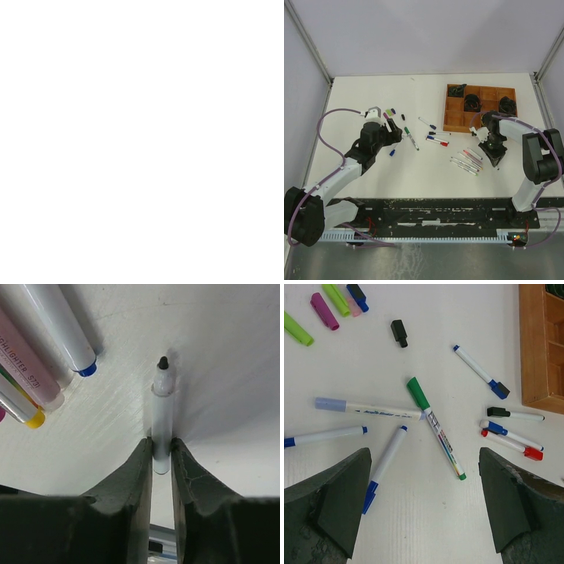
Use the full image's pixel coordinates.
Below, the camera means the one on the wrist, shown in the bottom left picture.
Input: Measure how far the thin white pen near (x=161, y=412) is from the gripper's fingertips.
(1) 3.2 cm
(2) 1.2 cm
(3) 2.0 cm
Output: 1
